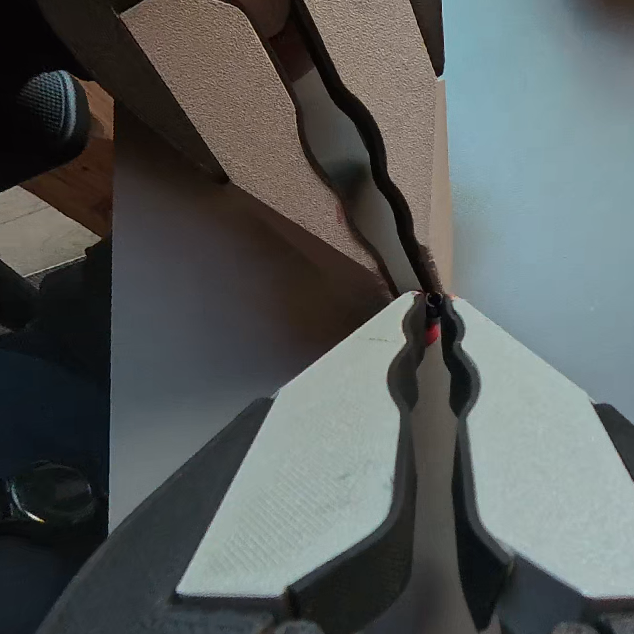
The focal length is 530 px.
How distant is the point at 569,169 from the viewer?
0.164m

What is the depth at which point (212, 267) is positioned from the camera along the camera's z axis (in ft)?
0.687

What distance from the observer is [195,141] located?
14.1cm

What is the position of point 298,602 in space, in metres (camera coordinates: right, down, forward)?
(-0.002, 0.035, 0.064)

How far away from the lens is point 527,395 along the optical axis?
0.090 m

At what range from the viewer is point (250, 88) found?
0.454ft

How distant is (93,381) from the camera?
354 millimetres

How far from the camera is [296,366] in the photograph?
17.9 cm

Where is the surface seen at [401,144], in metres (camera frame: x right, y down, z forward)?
(0.024, -0.045, 0.141)

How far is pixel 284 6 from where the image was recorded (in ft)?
0.530

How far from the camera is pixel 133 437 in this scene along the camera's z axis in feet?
0.639
